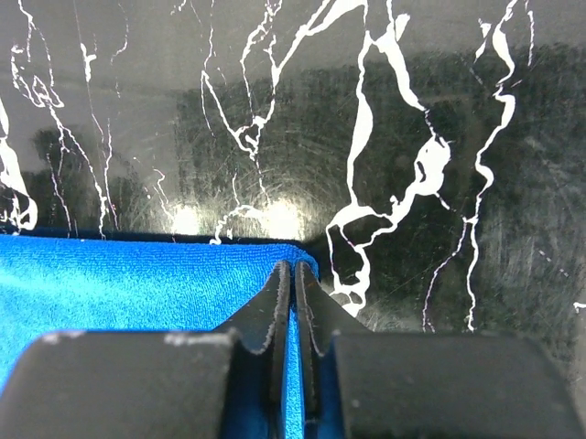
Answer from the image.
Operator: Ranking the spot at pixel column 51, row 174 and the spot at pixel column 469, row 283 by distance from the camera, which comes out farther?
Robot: Looking at the spot at pixel column 51, row 174 and the spot at pixel column 469, row 283, the one further back is the spot at pixel column 51, row 174.
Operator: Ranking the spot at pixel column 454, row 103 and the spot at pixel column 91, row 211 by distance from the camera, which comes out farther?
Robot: Looking at the spot at pixel column 454, row 103 and the spot at pixel column 91, row 211, the one further back is the spot at pixel column 91, row 211.
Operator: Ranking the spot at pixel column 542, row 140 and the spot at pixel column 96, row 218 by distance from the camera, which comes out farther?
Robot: Looking at the spot at pixel column 542, row 140 and the spot at pixel column 96, row 218, the one further back is the spot at pixel column 96, row 218.
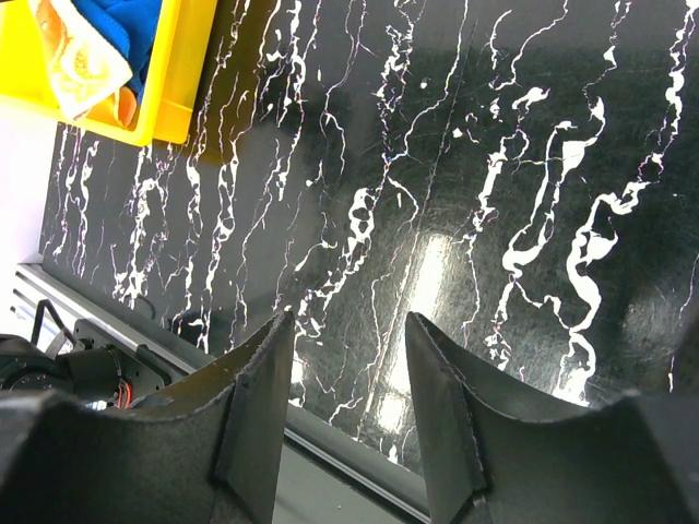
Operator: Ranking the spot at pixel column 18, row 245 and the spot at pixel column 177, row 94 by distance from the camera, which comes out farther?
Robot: Looking at the spot at pixel column 18, row 245 and the spot at pixel column 177, row 94, the one further back is the spot at pixel column 18, row 245.
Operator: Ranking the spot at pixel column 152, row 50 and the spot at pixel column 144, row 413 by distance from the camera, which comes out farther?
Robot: Looking at the spot at pixel column 152, row 50 and the spot at pixel column 144, row 413, the one further back is the spot at pixel column 152, row 50.
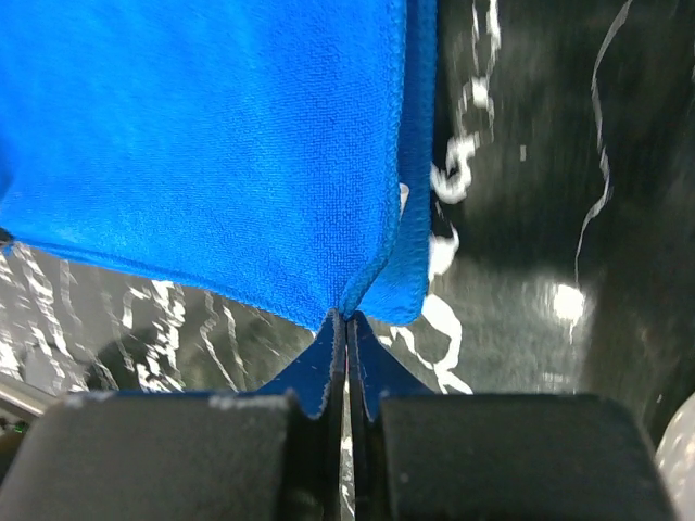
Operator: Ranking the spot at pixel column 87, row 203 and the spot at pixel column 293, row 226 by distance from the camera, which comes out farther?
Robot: Looking at the spot at pixel column 87, row 203 and the spot at pixel column 293, row 226, the one further back is the spot at pixel column 87, row 203.
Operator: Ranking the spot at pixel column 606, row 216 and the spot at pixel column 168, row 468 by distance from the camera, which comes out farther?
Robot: Looking at the spot at pixel column 606, row 216 and the spot at pixel column 168, row 468, the one further back is the spot at pixel column 606, row 216.
